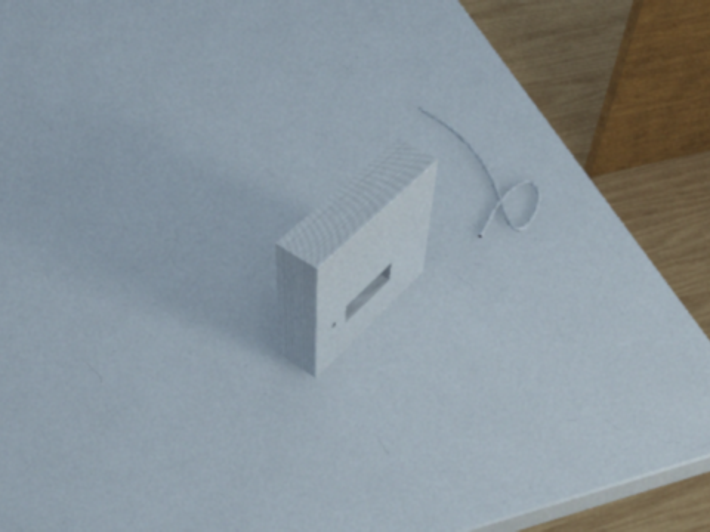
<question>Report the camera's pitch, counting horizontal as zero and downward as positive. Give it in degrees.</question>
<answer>48</answer>
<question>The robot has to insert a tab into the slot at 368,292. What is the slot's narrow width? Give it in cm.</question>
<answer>2</answer>
